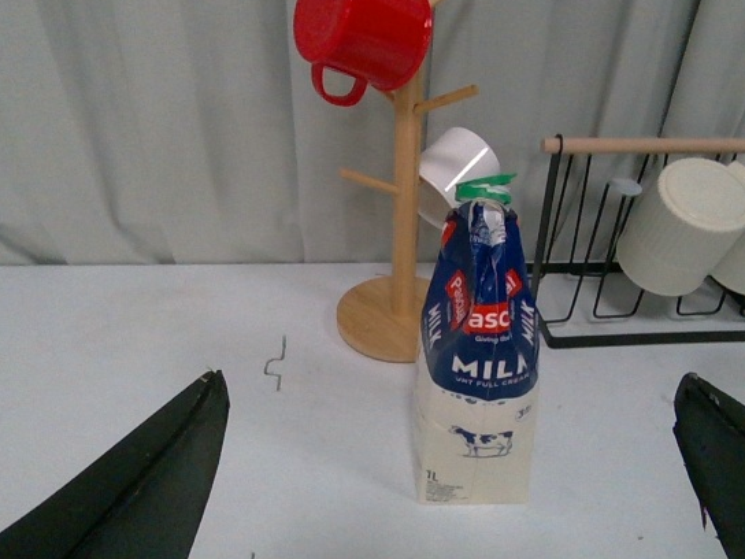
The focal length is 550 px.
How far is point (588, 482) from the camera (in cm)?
38.0
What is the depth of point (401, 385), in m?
0.461
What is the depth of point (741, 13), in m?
0.474
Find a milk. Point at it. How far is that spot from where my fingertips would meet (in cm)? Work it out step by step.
Where the fingertips would meet: at (439, 377), depth ≈ 10.2 cm
Milk: at (480, 355), depth ≈ 27.8 cm
Forward = object depth − fingertip depth = 27.8 − 10.2 = 17.6 cm
Right of the fingertips ≈ 3.6 cm
Down from the fingertips ≈ 2.6 cm
Straight-line distance = √(forward² + right² + down²) = √(17.6² + 3.6² + 2.6²) = 18.2 cm
